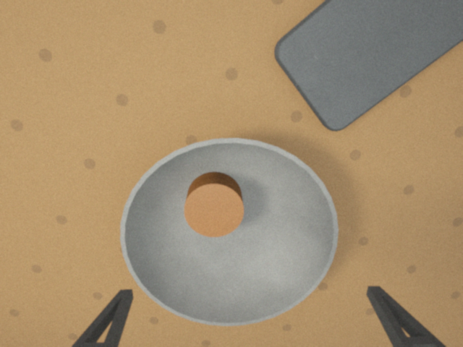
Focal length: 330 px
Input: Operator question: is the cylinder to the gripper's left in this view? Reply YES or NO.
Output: YES
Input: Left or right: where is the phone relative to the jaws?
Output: right
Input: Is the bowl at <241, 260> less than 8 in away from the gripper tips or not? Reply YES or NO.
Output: YES
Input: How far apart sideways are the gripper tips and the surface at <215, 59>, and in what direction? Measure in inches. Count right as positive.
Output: -0.6
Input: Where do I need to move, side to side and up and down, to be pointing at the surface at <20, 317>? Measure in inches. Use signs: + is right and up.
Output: (-7.4, -5.5)
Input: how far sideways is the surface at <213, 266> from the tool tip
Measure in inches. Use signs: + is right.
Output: -0.8
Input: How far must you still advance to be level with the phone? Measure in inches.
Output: 4.9
